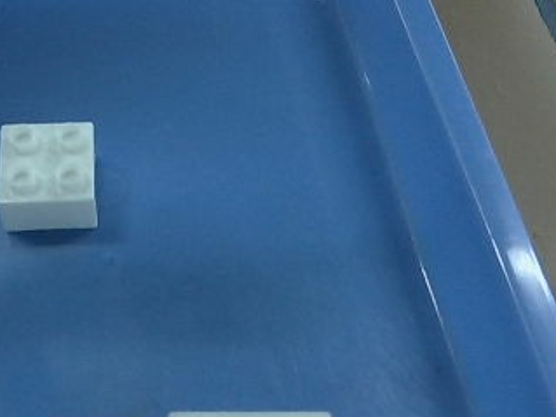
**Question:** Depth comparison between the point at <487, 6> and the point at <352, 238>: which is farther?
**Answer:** the point at <487, 6>

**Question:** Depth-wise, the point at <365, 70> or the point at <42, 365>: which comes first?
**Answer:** the point at <42, 365>

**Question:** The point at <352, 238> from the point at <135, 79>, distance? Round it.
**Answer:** 0.11 metres

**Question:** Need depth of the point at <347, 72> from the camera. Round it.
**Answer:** 0.33 metres

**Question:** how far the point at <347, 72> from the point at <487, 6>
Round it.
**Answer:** 0.08 metres

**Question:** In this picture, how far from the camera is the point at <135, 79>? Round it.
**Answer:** 0.31 metres

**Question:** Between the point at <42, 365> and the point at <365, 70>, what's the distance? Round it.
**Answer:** 0.17 metres

